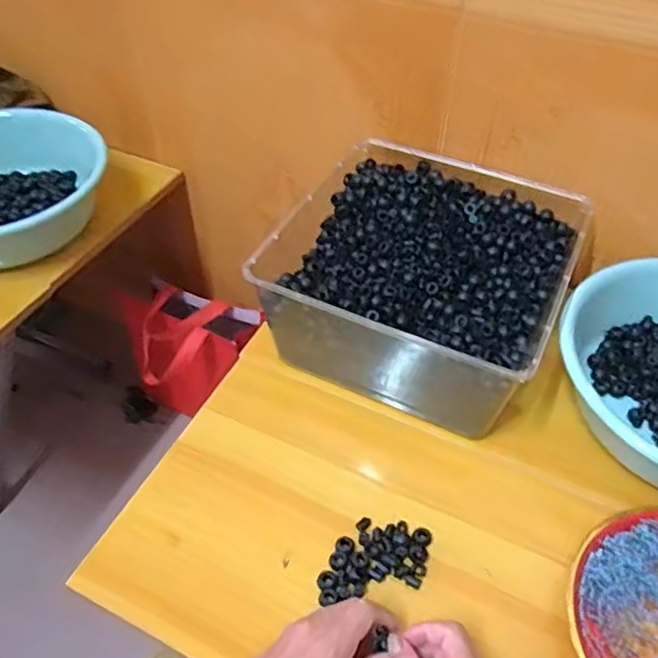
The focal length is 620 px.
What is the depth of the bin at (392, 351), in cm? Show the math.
Edges: (252, 251), (538, 369)
Real size ≈ 35.8 cm
Apparent size = √((538 - 252)² + (369 - 251)²) = 309 px
Depth = focal length · real size / apparent size = 620 · 35.8 / 309 = 71.8 cm
